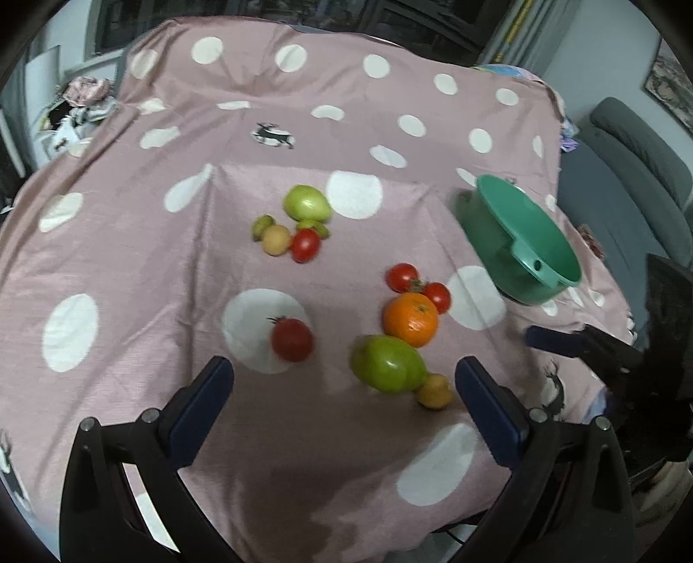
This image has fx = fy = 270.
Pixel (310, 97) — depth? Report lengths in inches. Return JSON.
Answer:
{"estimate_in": 18.7}
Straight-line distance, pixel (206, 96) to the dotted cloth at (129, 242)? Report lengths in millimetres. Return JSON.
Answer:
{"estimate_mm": 412}
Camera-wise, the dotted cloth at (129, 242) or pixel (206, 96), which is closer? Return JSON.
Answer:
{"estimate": "dotted cloth at (129, 242)"}
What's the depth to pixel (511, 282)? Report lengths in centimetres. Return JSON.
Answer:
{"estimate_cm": 26.6}
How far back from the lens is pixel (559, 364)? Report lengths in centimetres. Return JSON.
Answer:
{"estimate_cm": 24.7}
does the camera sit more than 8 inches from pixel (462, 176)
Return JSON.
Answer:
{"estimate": true}
